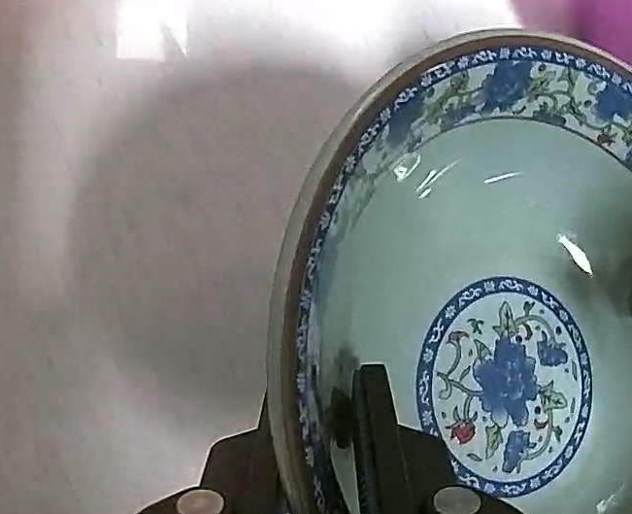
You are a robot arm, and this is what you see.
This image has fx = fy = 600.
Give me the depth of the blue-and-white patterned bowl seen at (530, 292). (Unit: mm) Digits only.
143
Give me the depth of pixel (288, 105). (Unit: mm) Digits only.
241
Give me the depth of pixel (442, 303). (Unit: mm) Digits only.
135
